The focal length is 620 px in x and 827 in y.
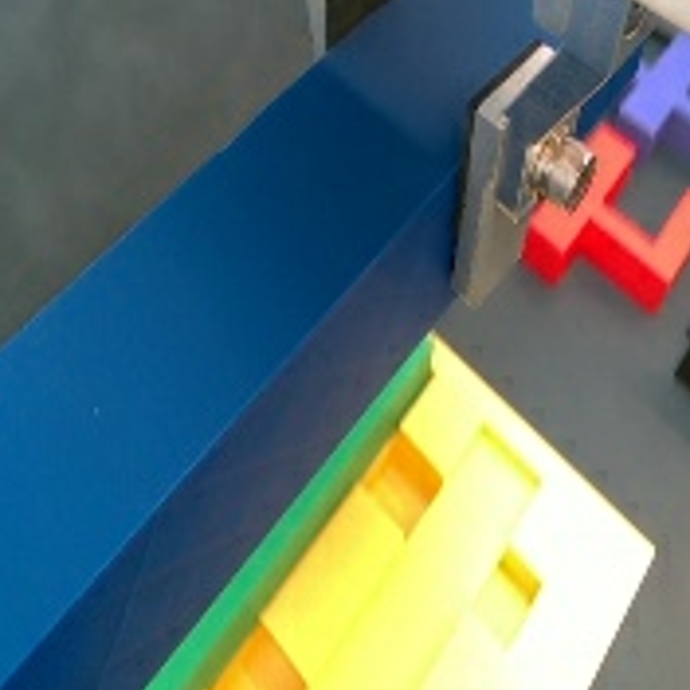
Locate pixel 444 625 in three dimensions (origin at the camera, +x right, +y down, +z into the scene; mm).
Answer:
(49, 103, 301)

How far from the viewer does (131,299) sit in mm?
115

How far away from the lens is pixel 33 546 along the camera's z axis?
3.79 inches

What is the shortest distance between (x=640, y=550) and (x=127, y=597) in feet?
0.899

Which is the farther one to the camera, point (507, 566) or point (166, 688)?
point (507, 566)

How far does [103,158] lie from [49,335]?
308 mm

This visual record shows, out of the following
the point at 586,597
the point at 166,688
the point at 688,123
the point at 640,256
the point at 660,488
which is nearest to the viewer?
the point at 166,688

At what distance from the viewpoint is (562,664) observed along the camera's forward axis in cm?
28.3

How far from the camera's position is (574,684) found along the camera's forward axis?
0.916 ft

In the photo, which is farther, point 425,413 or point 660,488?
point 660,488

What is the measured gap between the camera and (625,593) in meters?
0.294

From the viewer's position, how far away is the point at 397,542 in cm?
31.1

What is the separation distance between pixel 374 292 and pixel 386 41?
51 mm

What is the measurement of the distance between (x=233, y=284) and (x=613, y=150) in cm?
40.4

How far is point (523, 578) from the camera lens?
0.314 m

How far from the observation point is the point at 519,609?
316mm

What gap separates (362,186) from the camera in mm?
127

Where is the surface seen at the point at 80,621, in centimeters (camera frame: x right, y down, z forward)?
(-4.0, 3.2, 9.6)

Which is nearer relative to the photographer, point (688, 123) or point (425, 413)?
point (425, 413)

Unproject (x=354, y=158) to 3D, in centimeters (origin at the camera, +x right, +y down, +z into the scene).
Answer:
(0.2, -3.0, 13.0)

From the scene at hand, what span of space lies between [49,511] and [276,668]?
237 millimetres

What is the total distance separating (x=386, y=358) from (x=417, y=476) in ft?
0.681

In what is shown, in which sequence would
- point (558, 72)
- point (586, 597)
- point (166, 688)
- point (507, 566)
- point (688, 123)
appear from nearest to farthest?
point (558, 72) < point (166, 688) < point (586, 597) < point (507, 566) < point (688, 123)
